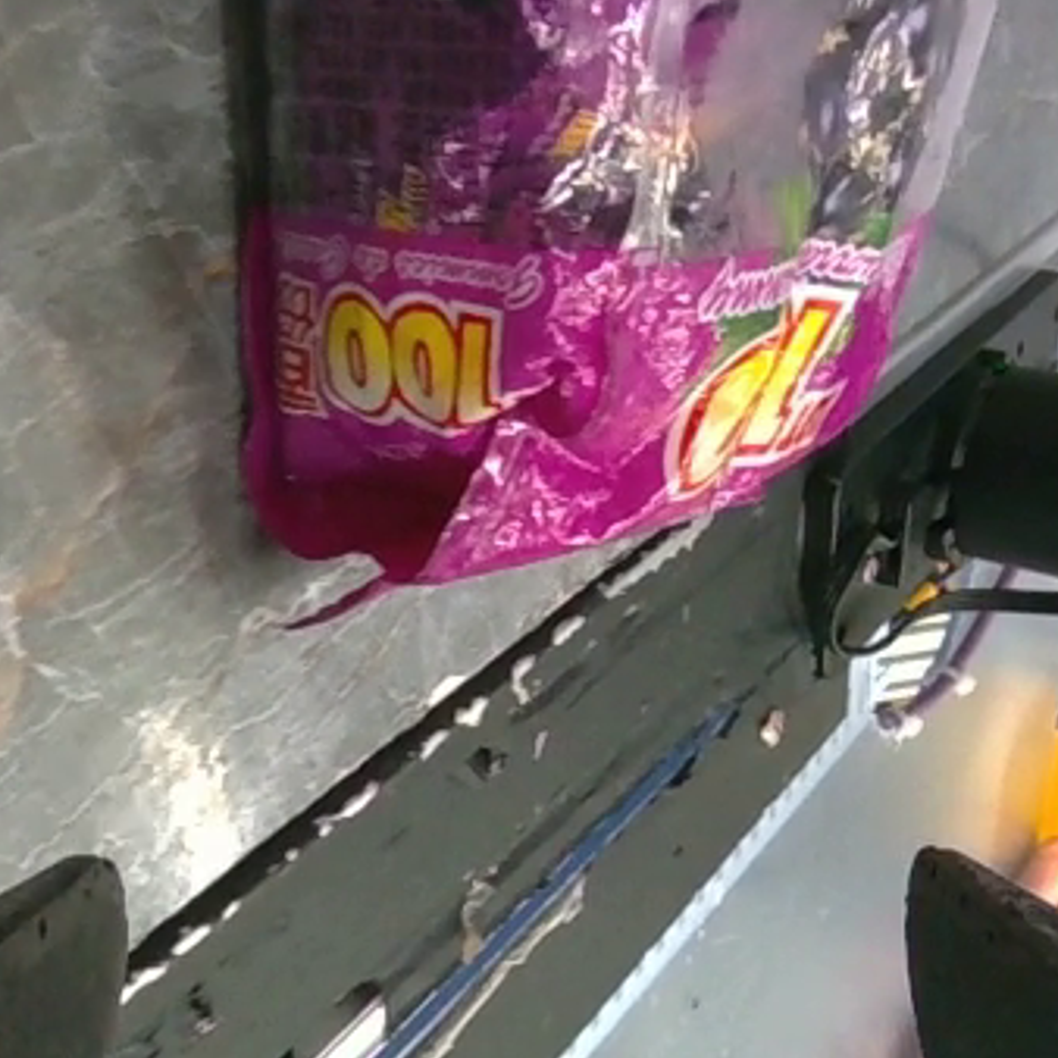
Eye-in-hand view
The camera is 0.14 m above the table.
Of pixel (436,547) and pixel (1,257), pixel (1,257) is lower.
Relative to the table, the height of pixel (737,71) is 0.06 m.
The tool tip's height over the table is 0.07 m.
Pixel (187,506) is 0.00 m above the table.
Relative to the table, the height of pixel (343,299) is 0.02 m.
